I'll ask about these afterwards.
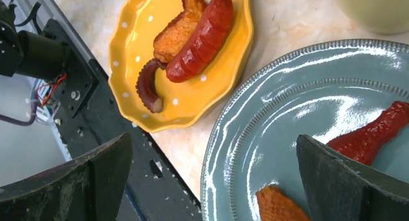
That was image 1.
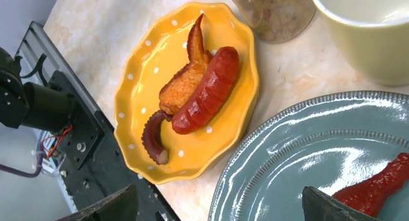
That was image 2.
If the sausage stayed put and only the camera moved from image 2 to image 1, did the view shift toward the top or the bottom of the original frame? the bottom
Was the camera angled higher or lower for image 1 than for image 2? lower
